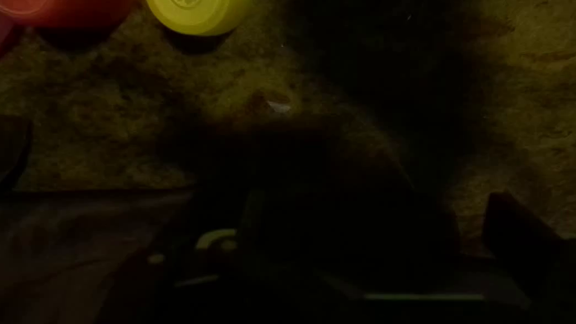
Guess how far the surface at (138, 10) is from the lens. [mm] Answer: About 349mm
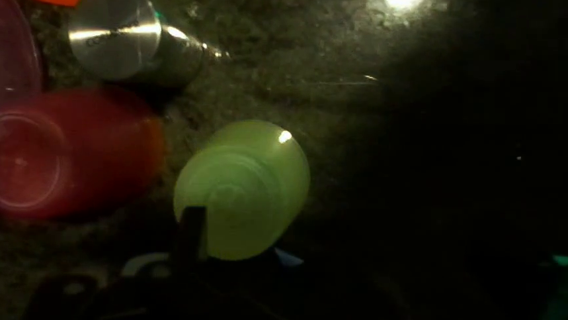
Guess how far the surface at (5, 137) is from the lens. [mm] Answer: About 212mm
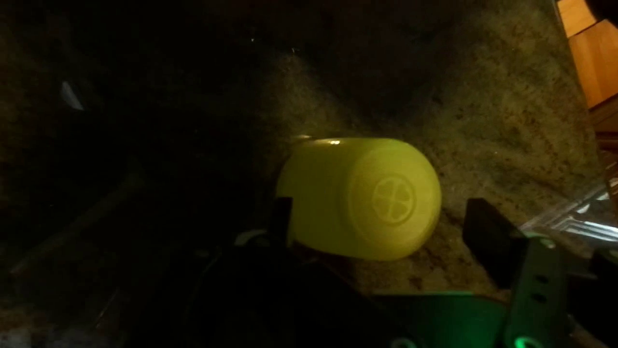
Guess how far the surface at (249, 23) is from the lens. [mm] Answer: About 237mm
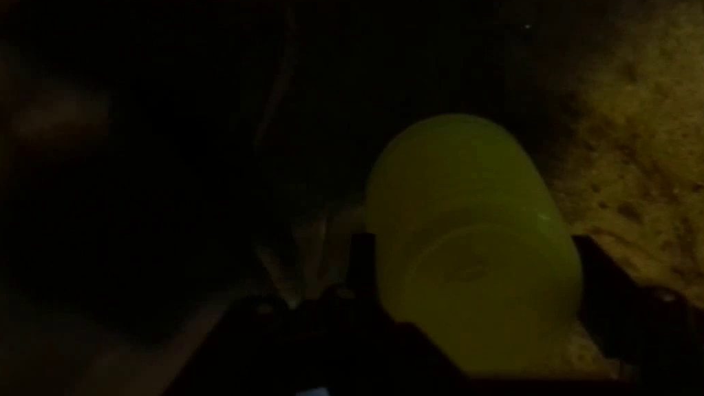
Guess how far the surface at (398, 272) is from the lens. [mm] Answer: About 148mm
